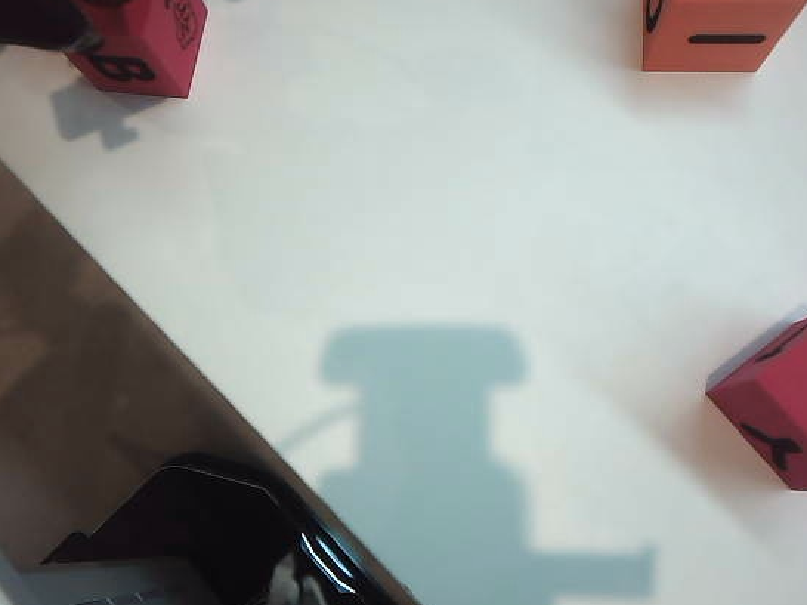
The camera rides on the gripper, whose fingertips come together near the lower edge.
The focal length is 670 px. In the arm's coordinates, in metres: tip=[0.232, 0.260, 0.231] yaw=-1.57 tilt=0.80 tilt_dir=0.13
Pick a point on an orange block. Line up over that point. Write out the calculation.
Orange block: pixel (699, 28)
Spot straight below the gripper: (404, 537)
Error right in the picture ≈ 0.126 m
Error up in the picture ≈ 0.210 m
Picture right, in the arm's axes = (cos(yaw), sin(yaw)) = (cos(-1.57), sin(-1.57)) = (0.001, -1.000)
Picture up, in the arm's axes = (-sin(yaw), cos(yaw)) = (1.000, 0.001)
Move = error right * picture right + error up * picture up = 0.126 * (0.001, -1.000) + 0.210 * (1.000, 0.001) = (0.210, -0.126) m
New position = tip + move = (0.232, 0.260) + (0.210, -0.126) = (0.442, 0.134) m
Distance to move = sqrt(0.210^2 + (-0.126)^2) = 0.245 m
Already lined up (within 0.02 m)? 0.245 >= 0.02, so no
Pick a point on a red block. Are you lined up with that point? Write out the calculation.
Red block: pixel (772, 398)
Spot straight below the gripper: (404, 537)
Error right in the picture ≈ 0.133 m
Error up in the picture ≈ 0.053 m
Picture right, in the arm's axes = (cos(yaw), sin(yaw)) = (cos(-1.57), sin(-1.57)) = (0.001, -1.000)
Picture up, in the arm's axes = (-sin(yaw), cos(yaw)) = (1.000, 0.001)
Move = error right * picture right + error up * picture up = 0.133 * (0.001, -1.000) + 0.053 * (1.000, 0.001) = (0.053, -0.133) m
New position = tip + move = (0.232, 0.260) + (0.053, -0.133) = (0.285, 0.127) m
Distance to move = sqrt(0.053^2 + (-0.133)^2) = 0.143 m
Lined up (within 0.02 m)? 0.143 >= 0.02, so no
